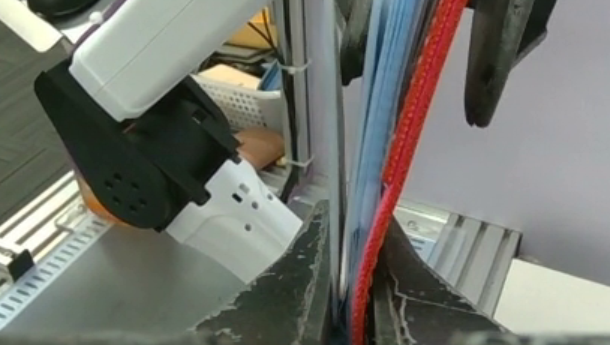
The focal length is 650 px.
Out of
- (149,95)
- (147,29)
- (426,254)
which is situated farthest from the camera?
(426,254)

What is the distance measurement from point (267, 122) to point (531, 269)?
0.392 m

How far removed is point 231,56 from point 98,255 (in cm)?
37.5

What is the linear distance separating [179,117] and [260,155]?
0.411m

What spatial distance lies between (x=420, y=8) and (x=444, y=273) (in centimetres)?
67.3

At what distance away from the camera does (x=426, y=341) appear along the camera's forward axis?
2.95 inches

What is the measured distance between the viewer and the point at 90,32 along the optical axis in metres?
0.429

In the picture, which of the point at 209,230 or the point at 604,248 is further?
the point at 604,248

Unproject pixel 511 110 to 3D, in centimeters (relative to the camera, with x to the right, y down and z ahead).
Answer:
(22.8, -6.8, 69.2)

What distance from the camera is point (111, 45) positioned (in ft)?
1.306

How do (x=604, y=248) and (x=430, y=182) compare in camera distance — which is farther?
(x=430, y=182)

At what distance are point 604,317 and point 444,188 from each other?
0.236 m

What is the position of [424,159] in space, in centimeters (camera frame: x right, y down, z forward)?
(14.9, -1.6, 79.2)

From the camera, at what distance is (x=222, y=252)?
0.477 m

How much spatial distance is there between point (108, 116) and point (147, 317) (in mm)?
350

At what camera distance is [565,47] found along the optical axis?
0.620 metres

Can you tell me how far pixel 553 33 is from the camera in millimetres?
618

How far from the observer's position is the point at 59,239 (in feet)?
2.666

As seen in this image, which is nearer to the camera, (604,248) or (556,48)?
(556,48)

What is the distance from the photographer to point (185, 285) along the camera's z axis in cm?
74.7

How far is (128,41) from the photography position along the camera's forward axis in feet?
1.283

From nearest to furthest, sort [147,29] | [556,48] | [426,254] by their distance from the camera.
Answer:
[147,29]
[556,48]
[426,254]

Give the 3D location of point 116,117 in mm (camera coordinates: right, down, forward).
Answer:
(-119, -35, 423)
